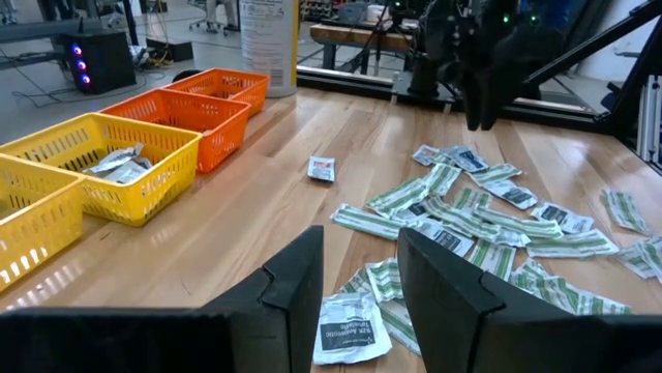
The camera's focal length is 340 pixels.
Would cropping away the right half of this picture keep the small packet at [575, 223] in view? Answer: no
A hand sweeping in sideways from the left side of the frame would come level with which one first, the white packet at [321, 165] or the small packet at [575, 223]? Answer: the white packet
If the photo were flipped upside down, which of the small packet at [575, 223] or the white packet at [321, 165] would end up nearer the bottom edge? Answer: the white packet
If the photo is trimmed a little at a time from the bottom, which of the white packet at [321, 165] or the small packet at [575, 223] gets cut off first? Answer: the small packet
